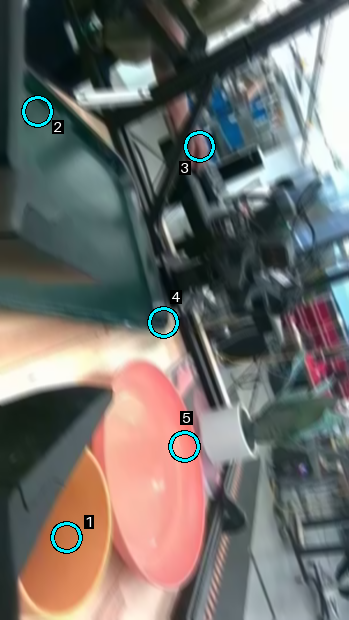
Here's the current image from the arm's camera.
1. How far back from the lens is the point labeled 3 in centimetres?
108.7
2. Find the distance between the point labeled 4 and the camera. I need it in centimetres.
65.2
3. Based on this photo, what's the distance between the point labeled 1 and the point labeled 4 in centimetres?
45.0
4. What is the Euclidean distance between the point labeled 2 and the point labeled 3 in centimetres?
67.0
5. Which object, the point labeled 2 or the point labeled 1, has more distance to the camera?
point labeled 2
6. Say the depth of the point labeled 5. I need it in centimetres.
55.8
